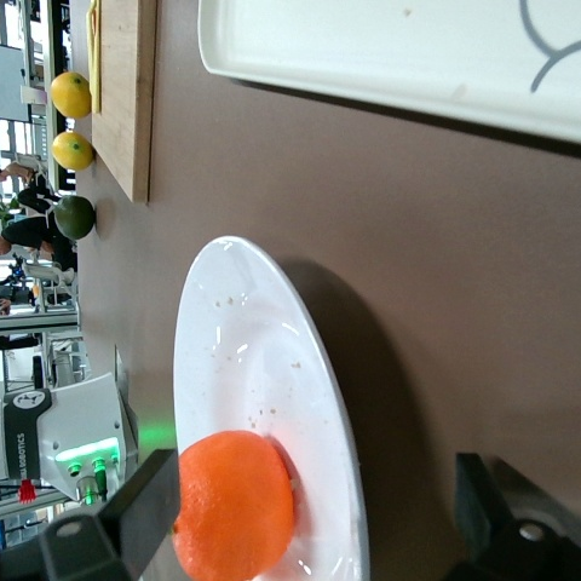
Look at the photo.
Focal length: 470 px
Project the fingertip-to-plate at (253, 369) vector onto the approach axis: how long is it? Answer: Approx. 11.8 cm.
Is the target, the orange at (234, 525), left or right of where the fingers are? Answer: Looks like left.
In the gripper's camera frame: up or down to point at the orange at (234, 525)? Answer: Down.
Which way is the plate at (253, 369), left or right of the gripper jaws? Answer: Pretty sure it's left.
By how much should the gripper move forward to bring its tips level with the orange at (234, 525)? Answer: Close to 4.1 cm.
